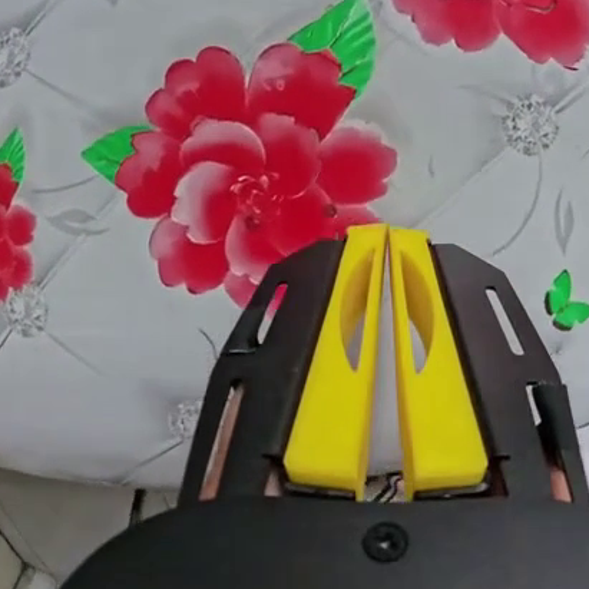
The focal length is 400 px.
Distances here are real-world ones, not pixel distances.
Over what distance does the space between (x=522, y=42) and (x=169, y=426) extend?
31.4cm

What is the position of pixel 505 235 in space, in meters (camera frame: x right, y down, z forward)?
(0.118, -0.032, 0.205)

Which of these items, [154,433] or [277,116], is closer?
[277,116]

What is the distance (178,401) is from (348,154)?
0.176 m

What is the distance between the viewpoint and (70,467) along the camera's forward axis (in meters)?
0.272

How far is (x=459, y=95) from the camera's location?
18.5cm

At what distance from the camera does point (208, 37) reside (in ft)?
0.610

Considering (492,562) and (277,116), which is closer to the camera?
(492,562)

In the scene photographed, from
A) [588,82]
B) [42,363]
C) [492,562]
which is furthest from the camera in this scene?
[42,363]

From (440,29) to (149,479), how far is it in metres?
0.337

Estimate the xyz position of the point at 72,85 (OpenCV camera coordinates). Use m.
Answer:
(-0.134, -0.111, 0.198)

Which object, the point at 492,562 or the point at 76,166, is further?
the point at 76,166

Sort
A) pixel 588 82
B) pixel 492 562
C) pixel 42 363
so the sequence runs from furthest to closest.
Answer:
pixel 42 363 → pixel 588 82 → pixel 492 562

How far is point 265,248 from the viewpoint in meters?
0.217

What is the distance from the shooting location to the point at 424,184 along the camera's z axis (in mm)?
201

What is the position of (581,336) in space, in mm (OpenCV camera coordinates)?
(183, 34, 218)

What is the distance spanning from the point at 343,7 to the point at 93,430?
300 mm

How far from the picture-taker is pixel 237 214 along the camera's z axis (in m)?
0.213

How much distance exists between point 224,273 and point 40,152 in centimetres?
13.3

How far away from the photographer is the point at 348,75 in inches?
7.35

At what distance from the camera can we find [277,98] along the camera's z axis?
194 mm

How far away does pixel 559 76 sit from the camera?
0.574 feet

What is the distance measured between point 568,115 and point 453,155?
3.14 inches
